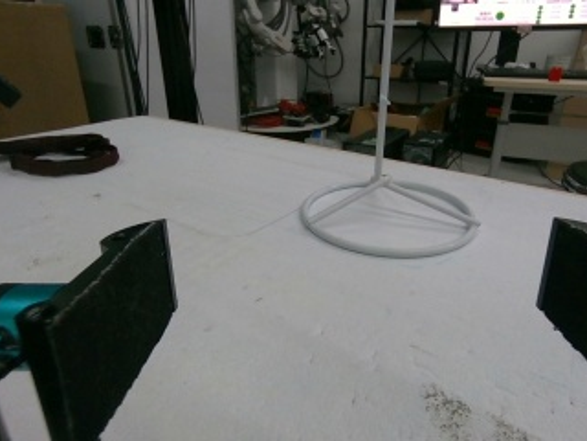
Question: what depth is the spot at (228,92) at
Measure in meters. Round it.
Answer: 2.7

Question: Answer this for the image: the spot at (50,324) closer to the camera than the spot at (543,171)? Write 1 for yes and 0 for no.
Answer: 1

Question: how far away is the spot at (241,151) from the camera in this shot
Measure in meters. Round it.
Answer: 0.5

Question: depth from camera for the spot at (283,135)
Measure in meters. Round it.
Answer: 3.3

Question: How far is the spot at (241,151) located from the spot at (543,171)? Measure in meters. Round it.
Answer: 2.4

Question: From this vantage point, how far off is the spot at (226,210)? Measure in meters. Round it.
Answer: 0.3

